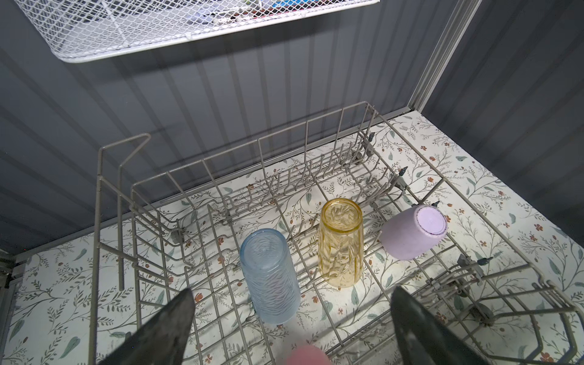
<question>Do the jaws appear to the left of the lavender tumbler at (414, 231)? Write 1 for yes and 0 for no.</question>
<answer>1</answer>
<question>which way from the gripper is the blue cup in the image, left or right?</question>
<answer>Left.</answer>
